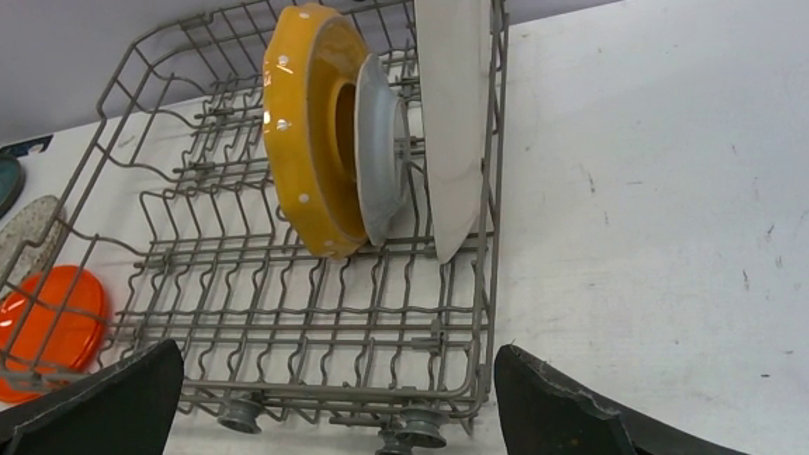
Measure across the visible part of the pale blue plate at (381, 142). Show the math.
Actual span ~ 13.7 cm
Opposite edges: (381, 65), (381, 245)
Span in pixels = 245 - 65 = 180 px
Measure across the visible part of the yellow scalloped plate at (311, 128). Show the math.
Actual span ~ 17.4 cm
Opposite edges: (313, 254), (315, 4)
Span in pixels = sqrt((315 - 313)**2 + (254 - 4)**2) = 250 px
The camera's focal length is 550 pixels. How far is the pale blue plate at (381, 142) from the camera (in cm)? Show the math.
Distance from the camera = focal length * actual span / span in pixels = 550 * 13.7 / 180 = 41.9 cm
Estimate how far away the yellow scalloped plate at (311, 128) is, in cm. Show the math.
Distance from the camera = focal length * actual span / span in pixels = 550 * 17.4 / 250 = 38.3 cm
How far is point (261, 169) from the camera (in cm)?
58.9
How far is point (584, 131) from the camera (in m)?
0.48
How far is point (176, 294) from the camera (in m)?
0.54
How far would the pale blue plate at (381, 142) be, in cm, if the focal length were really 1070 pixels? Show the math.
Distance from the camera = focal length * actual span / span in pixels = 1070 * 13.7 / 180 = 81.4 cm
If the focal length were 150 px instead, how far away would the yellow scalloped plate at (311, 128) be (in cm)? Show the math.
Distance from the camera = focal length * actual span / span in pixels = 150 * 17.4 / 250 = 10.4 cm
